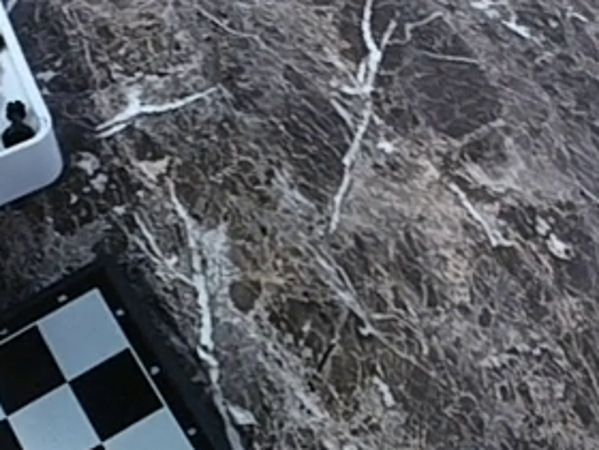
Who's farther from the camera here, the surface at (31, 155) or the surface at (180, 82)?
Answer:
the surface at (180, 82)
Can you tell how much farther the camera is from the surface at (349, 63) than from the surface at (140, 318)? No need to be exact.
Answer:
104 millimetres
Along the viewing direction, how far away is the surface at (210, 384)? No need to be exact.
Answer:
328 millimetres
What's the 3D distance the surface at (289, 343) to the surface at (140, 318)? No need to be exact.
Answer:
71 millimetres
